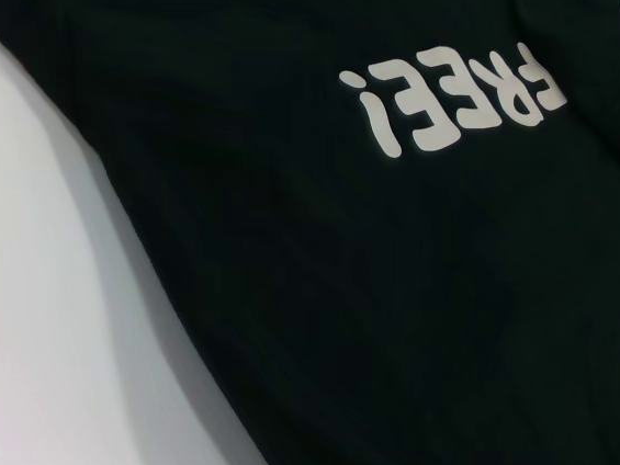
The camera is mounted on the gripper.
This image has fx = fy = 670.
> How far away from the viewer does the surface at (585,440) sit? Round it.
Approx. 0.26 meters
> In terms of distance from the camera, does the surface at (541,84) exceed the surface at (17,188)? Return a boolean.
True
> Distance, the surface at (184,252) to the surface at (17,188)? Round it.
Approx. 0.06 meters
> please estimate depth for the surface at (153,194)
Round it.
Approx. 0.22 meters
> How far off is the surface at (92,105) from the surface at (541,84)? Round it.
Approx. 0.28 meters
